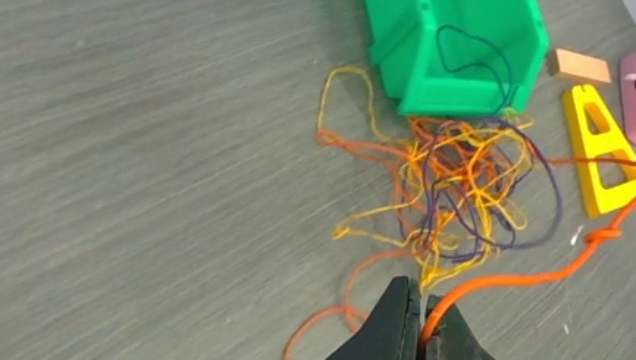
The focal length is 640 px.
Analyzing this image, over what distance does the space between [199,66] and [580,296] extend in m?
0.36

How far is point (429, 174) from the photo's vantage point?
48.9 cm

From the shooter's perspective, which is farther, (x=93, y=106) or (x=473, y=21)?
(x=473, y=21)

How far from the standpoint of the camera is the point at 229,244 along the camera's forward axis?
1.328ft

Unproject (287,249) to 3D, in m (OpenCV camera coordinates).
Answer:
(-0.018, 0.045, 0.420)

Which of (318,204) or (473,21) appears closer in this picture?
(318,204)

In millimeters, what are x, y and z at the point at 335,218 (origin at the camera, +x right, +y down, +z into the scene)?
(14, 27, 442)

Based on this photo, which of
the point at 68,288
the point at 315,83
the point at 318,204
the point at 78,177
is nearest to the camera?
the point at 68,288

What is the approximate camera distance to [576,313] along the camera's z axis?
1.667 ft

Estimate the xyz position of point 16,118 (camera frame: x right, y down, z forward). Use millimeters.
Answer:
(-160, -32, 382)

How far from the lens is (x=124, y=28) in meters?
0.43

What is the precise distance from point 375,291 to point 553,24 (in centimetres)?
36.7

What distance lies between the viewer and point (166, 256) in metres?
0.39

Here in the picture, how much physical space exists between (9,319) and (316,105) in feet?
0.76

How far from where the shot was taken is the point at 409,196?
47.5cm

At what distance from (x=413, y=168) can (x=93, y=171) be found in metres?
0.22

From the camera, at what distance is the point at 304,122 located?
46.0cm

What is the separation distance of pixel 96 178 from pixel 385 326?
0.31 metres

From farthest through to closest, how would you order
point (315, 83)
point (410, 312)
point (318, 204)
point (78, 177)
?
point (315, 83) → point (318, 204) → point (78, 177) → point (410, 312)

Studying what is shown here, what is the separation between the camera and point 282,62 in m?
0.47

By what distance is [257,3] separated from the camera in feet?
1.57

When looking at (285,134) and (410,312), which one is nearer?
(410,312)

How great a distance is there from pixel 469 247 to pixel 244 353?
0.642 feet
